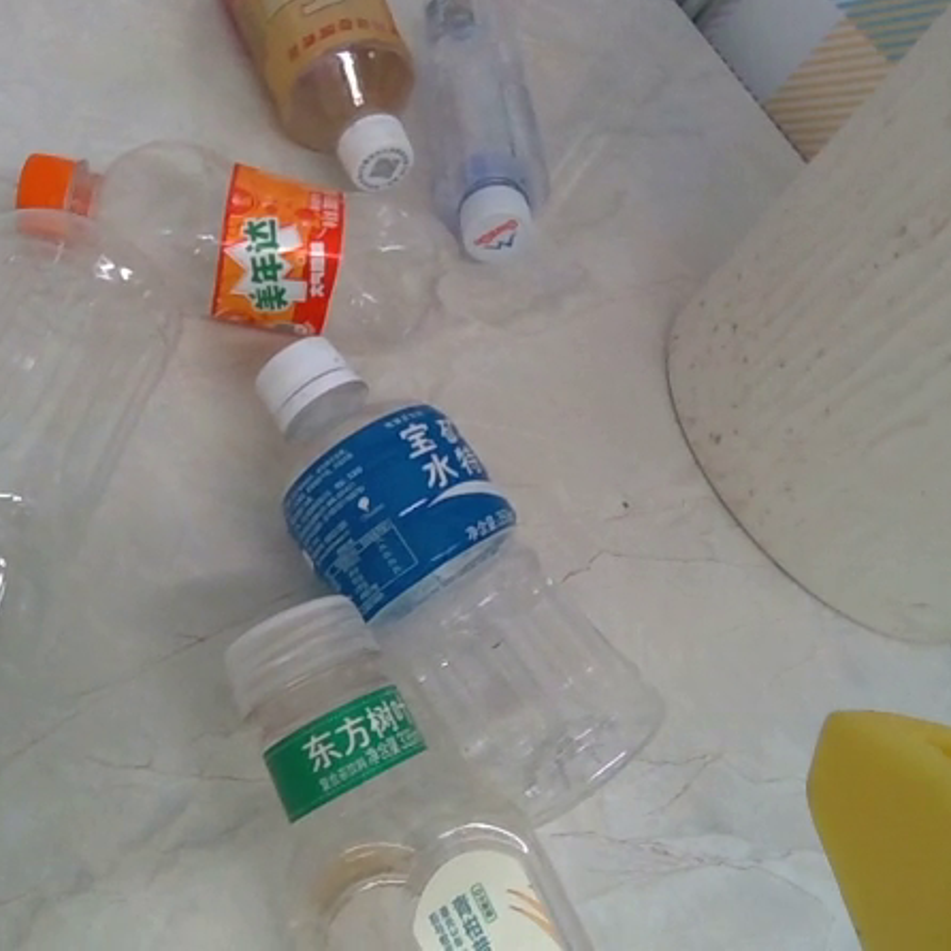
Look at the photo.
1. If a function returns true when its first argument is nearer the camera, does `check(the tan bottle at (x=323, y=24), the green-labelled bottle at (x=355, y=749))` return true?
no
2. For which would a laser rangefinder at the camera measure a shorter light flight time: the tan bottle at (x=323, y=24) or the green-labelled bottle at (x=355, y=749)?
the green-labelled bottle
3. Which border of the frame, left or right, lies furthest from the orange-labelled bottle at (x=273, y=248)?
right
